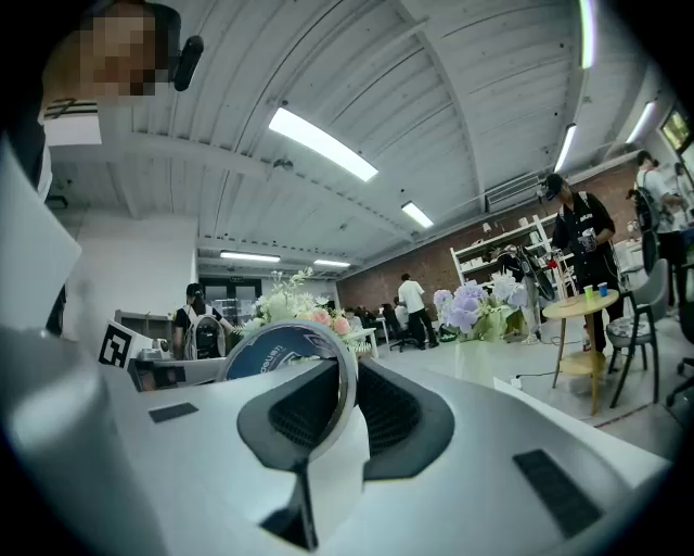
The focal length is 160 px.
viewer distance to the spot at x=235, y=286 = 4.31 m
viewer distance to the spot at x=222, y=217 = 2.23 m
less depth (the spot at x=243, y=177 vs the spot at x=460, y=209) = the spot at x=243, y=177
